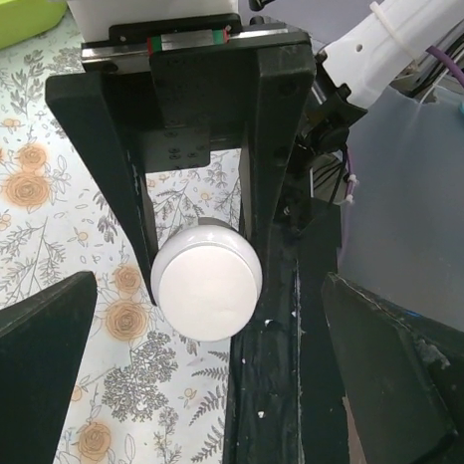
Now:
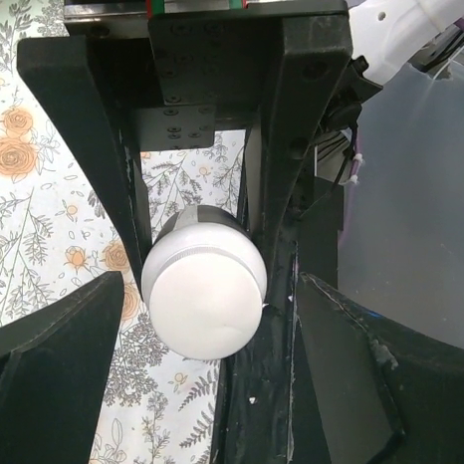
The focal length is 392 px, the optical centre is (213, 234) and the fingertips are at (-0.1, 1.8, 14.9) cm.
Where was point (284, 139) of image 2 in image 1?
[268, 149]
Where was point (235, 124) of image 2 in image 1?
[228, 144]
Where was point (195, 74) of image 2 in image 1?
[186, 99]
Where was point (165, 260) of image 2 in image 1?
[170, 257]
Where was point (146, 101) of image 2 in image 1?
[150, 125]
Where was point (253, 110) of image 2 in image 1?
[242, 129]
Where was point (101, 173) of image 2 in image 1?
[112, 187]
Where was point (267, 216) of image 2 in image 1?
[259, 218]
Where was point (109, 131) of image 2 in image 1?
[119, 149]
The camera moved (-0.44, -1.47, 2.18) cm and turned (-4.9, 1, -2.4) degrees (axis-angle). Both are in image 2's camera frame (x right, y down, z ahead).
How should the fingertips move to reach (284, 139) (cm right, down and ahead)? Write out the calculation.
Match in image 1: (268, 149)
Lens distortion: small
Without the rotation = (268, 149) rotated by (4.9, -1, 2.4) degrees = (266, 116)
Parallax in y = 116 - 139 = -23 px
Pixels from centre = 116 - 234 = -118 px
Depth = (focal length * move down - pixels from centre * move ahead) / parallax = (392 * (-1.47) - (-118) * 2.18) / (-23) = (-576.24 - (-257.24)) / (-23) = -319 / (-23) = 13.9 cm
Right of the camera = (x - centre x) * depth / focal length = (284 - 213) * 13.9 / 392 = 2.5 cm
Down from the camera = (y - centre y) * depth / focal length = (139 - 234) * 13.9 / 392 = -3.4 cm
Offset = (right, down, depth) - fingertips = (2.5, -3.4, 13.9) - (-0.1, 1.8, 14.9) = (2.6, -5.2, -1.0) cm
Between the fingers? no
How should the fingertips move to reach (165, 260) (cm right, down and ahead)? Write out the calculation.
Match in image 1: (170, 257)
Lens distortion: small
Without the rotation = (170, 257) rotated by (4.9, -1, 2.4) degrees = (163, 222)
Parallax in y = 222 - 260 = -38 px
Pixels from centre = 222 - 234 = -12 px
Depth = (focal length * move down - pixels from centre * move ahead) / parallax = (392 * (-1.47) - (-12) * 2.18) / (-38) = (-576.24 - (-26.16)) / (-38) = -550.08 / (-38) = 14.5 cm
Right of the camera = (x - centre x) * depth / focal length = (165 - 213) * 14.5 / 392 = -1.8 cm
Down from the camera = (y - centre y) * depth / focal length = (260 - 234) * 14.5 / 392 = 1.0 cm
Offset = (right, down, depth) - fingertips = (-1.8, 1.0, 14.5) - (-0.1, 1.8, 14.9) = (-1.7, -0.8, -0.4) cm
Between the fingers? yes
